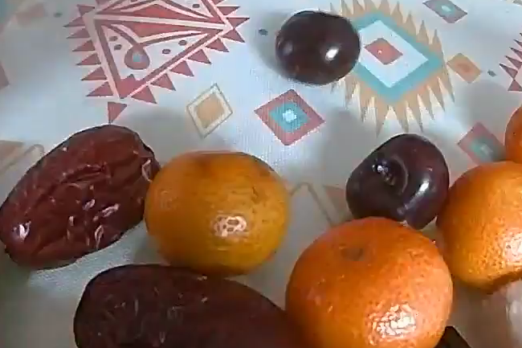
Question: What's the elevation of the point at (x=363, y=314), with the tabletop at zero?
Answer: The point at (x=363, y=314) is 28 mm above the tabletop.

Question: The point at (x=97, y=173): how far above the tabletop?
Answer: The point at (x=97, y=173) is 24 mm above the tabletop.

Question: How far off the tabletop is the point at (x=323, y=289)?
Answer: The point at (x=323, y=289) is 27 mm above the tabletop.

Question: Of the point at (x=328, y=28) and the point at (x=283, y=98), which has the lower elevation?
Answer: The one that's lower is the point at (x=283, y=98).

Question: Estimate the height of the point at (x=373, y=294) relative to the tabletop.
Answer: Relative to the tabletop, the height of the point at (x=373, y=294) is 30 mm.

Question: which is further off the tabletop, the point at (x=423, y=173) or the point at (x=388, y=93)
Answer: The one that's higher is the point at (x=423, y=173).

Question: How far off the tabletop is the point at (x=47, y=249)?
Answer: Measured up from the tabletop, the point at (x=47, y=249) is at 15 mm.

